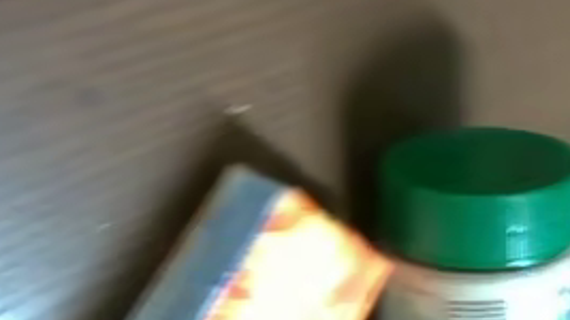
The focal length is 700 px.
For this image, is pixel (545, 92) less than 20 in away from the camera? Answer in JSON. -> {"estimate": true}
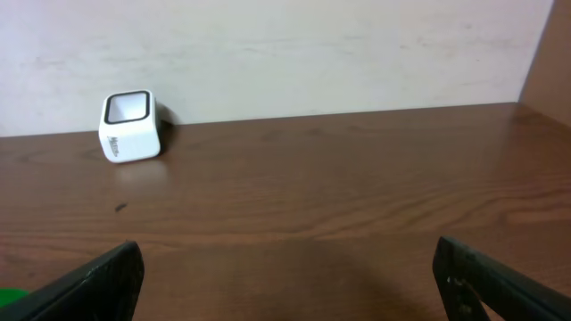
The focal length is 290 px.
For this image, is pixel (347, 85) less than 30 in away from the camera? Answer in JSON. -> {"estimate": true}
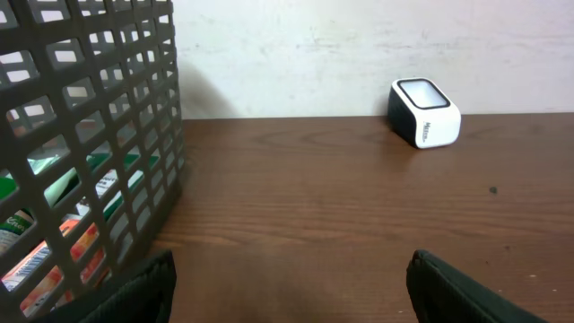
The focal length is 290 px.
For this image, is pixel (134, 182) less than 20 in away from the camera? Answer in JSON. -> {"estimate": true}
